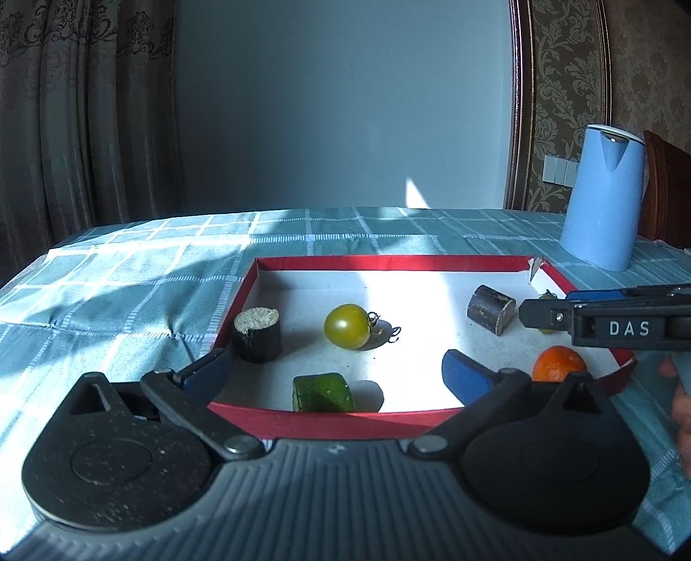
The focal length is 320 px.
How wide is the tomato at 346,326 where the fingers would close on it, in m? 0.033 metres
Next, the distance between the blue kettle at 600,225 and the tomato at 346,326. In m, please. 0.457 metres
How much distance separates the camera from the blue kettle, in m? 0.381 metres
what depth is the tomato at 346,326 at
In m, please. 0.227 metres
